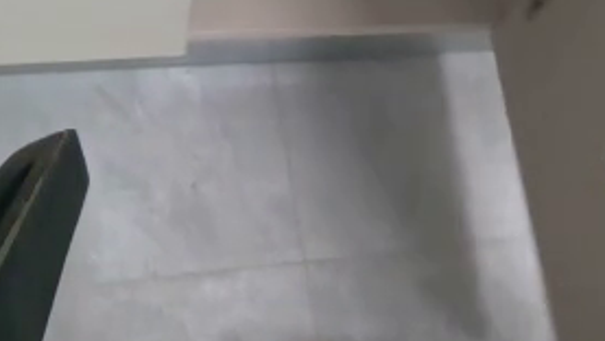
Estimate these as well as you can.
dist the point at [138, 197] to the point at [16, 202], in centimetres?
It's about 72.5 centimetres.
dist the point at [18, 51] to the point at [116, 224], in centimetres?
It's about 21.9 centimetres.
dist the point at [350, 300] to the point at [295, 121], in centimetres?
It's about 23.3 centimetres.
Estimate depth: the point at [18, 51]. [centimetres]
That's 69.5 centimetres.
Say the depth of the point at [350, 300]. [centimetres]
Somewhere near 83.5 centimetres.
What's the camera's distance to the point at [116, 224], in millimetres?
The point at [116, 224] sits about 805 millimetres away.
